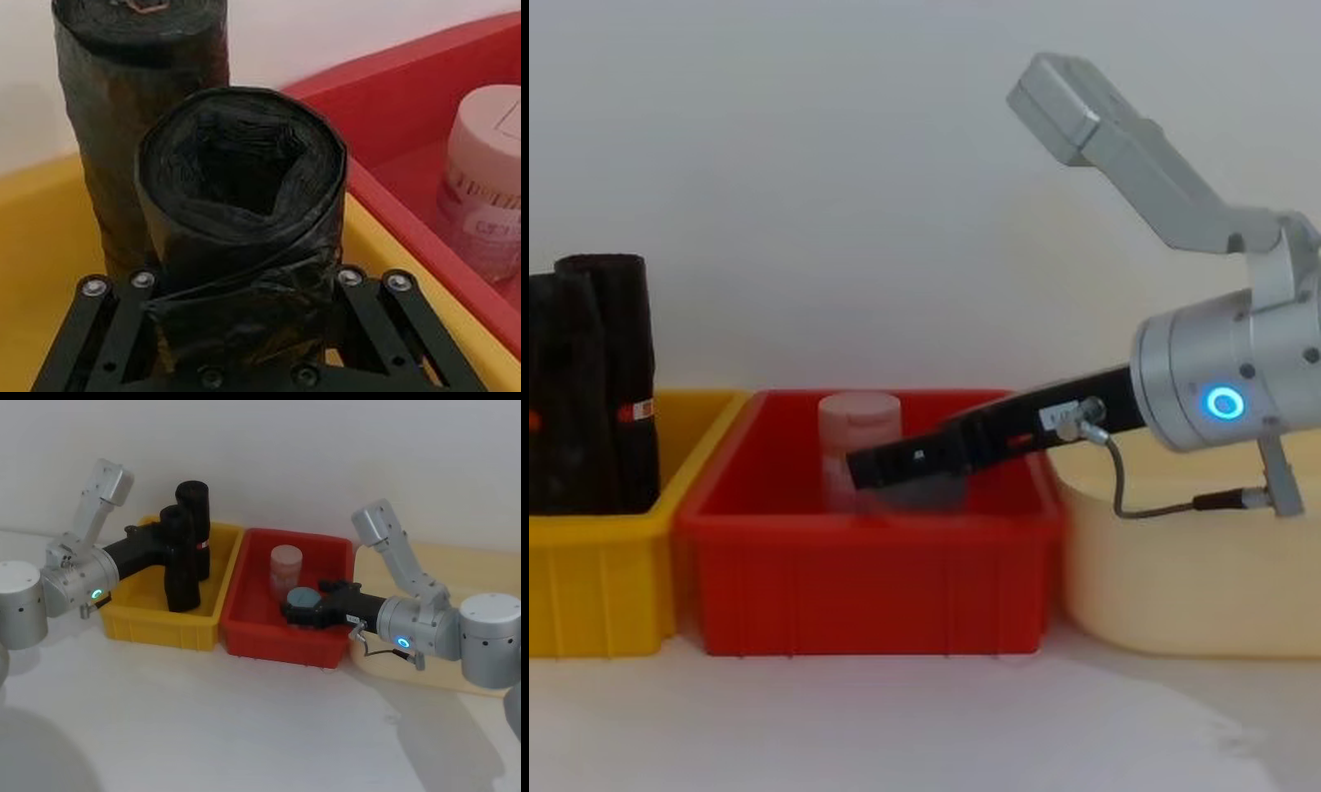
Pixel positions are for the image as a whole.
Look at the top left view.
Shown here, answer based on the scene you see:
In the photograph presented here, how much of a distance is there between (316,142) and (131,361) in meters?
0.061

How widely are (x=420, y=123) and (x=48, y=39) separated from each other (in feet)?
0.685

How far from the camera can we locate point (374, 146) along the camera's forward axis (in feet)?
1.159

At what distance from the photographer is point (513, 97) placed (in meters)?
0.280

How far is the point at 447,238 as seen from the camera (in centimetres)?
30.3

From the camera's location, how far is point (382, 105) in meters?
0.335

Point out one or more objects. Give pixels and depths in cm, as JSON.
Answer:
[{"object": "garbage bag", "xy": [241, 168], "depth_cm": 15.1}]

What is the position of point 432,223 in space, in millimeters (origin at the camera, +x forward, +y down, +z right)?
(338, 14, 87)

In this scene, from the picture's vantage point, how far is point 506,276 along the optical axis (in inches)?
12.28

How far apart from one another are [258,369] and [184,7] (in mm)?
92

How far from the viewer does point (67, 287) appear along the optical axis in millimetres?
288

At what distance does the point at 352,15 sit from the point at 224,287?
9.06 inches

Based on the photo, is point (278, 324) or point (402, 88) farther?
point (402, 88)

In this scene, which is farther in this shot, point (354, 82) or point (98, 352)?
point (354, 82)

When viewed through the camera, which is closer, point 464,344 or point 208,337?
point 208,337

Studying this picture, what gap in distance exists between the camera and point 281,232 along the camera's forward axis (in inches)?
5.02

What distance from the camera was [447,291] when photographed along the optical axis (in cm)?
22.1

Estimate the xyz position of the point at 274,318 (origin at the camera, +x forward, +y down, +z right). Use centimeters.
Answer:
(13.1, 2.4, 0.3)
